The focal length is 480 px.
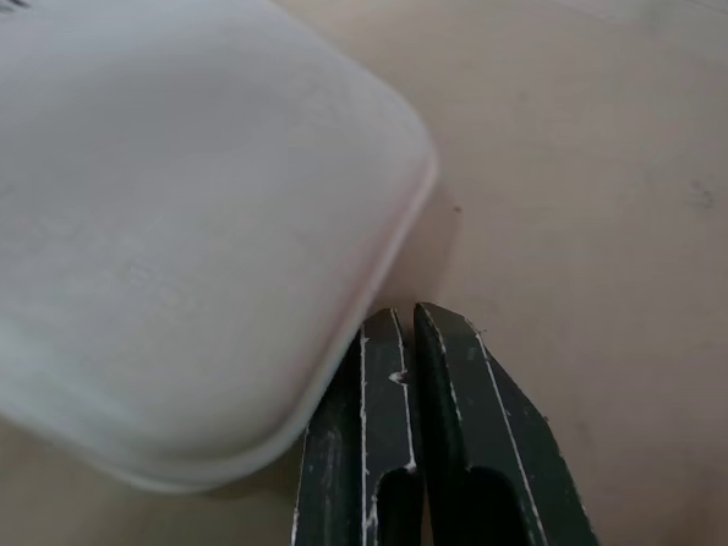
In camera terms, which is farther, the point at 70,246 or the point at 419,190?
the point at 419,190

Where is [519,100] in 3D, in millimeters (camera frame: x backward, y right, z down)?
(-145, 47, -52)

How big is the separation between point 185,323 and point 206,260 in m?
0.01

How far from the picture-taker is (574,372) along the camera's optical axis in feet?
0.32

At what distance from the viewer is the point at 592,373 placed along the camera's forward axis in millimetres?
97

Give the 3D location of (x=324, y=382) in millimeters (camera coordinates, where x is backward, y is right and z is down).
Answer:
(-69, -6, 16)

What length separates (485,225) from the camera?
11.5 centimetres

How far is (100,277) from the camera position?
0.217 feet

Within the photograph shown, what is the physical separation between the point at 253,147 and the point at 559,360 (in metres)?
0.07

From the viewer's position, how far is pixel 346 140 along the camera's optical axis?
95 millimetres

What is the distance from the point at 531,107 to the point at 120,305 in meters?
0.13

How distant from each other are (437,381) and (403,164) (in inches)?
1.91

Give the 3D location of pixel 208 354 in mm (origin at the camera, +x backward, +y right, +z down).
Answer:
(-65, -21, 11)

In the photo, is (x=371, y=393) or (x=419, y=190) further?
(x=419, y=190)

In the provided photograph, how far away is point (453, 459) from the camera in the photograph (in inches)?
2.42

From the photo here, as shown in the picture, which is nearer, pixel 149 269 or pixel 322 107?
pixel 149 269

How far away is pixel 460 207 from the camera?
0.12 m

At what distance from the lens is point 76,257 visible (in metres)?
0.07

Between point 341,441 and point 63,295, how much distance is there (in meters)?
0.04

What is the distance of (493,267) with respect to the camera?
0.11 metres

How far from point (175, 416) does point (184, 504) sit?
0.01m
